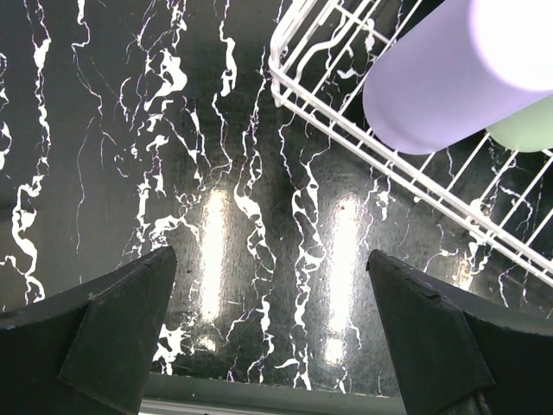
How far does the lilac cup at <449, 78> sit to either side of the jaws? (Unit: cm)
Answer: 8.4 centimeters right
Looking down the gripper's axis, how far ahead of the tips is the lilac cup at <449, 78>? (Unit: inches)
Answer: approx. 2.8 inches
